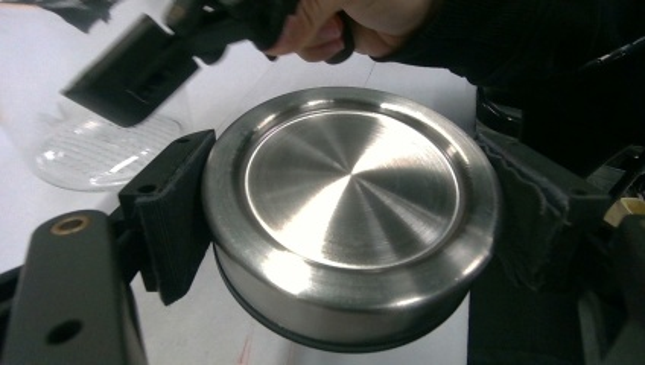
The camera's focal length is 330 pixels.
Operator: Range to the round brushed-steel lid at (353, 175)?
Robot: 8.7cm
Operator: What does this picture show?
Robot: A gripper's two dark jaws are holding a round, shiny metal object above a white surface, with a person's hand holding a dark device and a clear container behind it.
Operator: How far is the jar at (98, 149) from where the picture was taken?
Robot: 23.1cm
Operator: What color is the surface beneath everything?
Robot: The surface is white.
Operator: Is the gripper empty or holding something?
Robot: It is holding something between its jaws.
